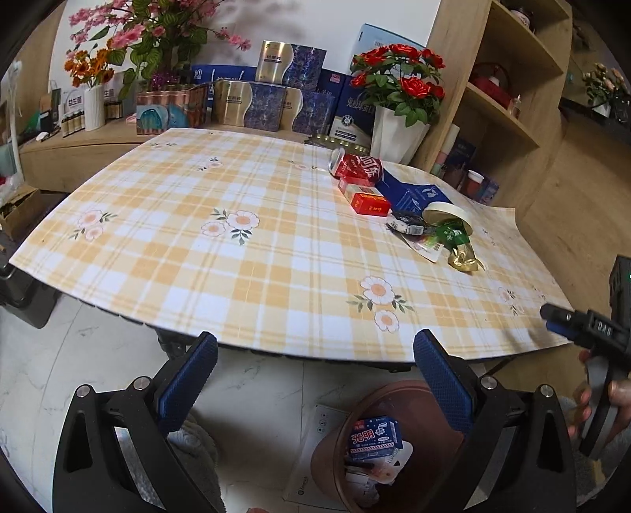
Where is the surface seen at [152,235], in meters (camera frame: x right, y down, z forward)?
(-0.175, -0.029, 0.222)

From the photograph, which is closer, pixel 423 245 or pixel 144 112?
pixel 423 245

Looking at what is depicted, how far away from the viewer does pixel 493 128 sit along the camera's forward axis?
753 mm

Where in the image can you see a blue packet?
[414,195]

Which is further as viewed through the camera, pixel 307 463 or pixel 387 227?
pixel 307 463

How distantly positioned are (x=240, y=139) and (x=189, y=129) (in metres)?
0.170

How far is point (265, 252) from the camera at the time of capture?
248mm

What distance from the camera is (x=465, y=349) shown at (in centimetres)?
21.5

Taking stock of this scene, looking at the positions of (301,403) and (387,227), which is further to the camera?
(301,403)

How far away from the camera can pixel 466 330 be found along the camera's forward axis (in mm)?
236

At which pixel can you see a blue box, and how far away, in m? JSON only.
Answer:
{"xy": [375, 434], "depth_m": 0.375}

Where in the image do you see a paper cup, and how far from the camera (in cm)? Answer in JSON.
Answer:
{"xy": [447, 213], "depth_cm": 31.3}

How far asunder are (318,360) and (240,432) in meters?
0.500

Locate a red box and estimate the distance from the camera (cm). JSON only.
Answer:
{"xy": [370, 203], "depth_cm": 35.4}

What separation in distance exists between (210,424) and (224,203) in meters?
0.538

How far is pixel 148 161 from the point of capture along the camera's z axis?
34.4 cm

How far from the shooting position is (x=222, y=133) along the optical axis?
0.526 metres

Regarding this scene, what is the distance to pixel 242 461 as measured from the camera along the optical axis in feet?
1.393

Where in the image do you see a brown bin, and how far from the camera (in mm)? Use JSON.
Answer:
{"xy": [398, 446], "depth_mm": 354}

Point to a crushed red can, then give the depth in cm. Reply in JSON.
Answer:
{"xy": [357, 167], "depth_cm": 44.0}

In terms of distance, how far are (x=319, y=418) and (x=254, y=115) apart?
91.7cm

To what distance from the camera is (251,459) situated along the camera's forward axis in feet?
1.427

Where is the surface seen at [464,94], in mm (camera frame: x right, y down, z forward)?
(519, -577, 563)
